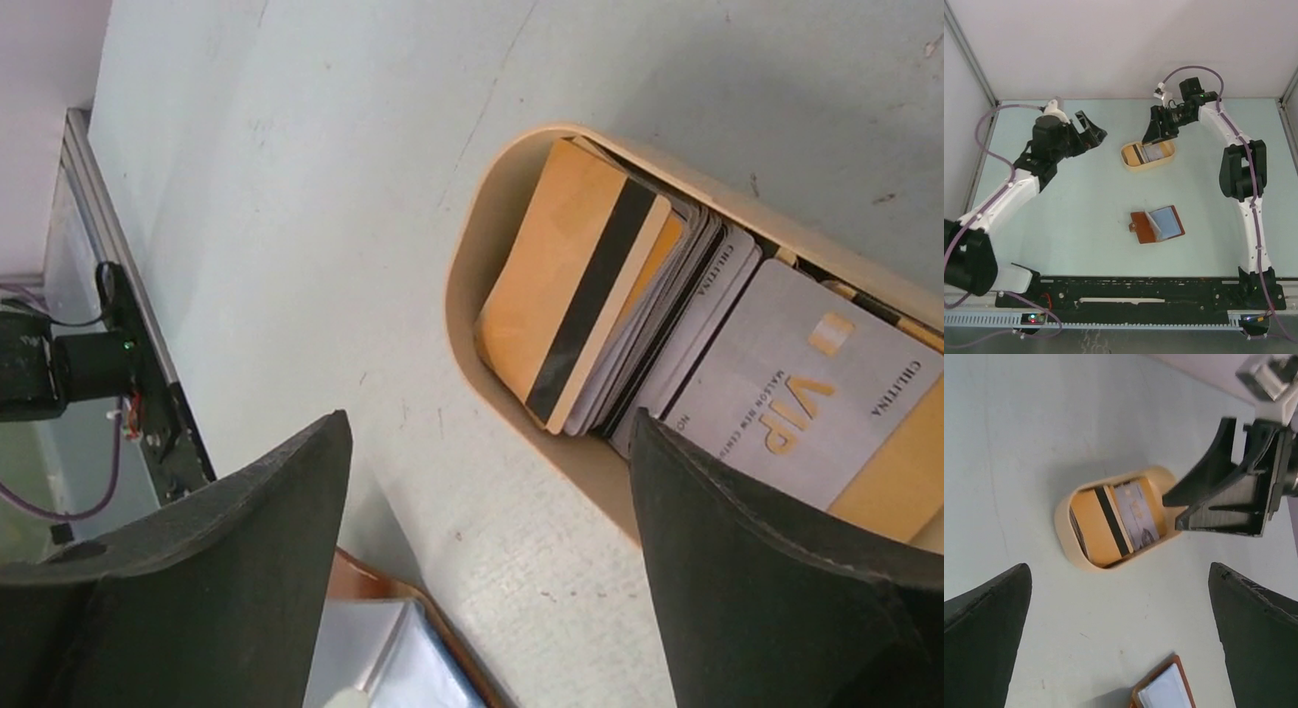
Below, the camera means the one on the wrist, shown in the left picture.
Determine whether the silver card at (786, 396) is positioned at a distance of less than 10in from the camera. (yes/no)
Yes.

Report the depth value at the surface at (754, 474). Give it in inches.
Its depth is about 7.6in.

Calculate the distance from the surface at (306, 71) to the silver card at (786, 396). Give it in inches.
Roughly 12.6in in a straight line.

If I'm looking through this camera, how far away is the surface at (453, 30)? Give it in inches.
About 11.2in from the camera.

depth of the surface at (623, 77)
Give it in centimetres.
It's about 22.6cm away.

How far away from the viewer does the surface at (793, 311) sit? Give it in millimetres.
Roughly 179mm from the viewpoint.

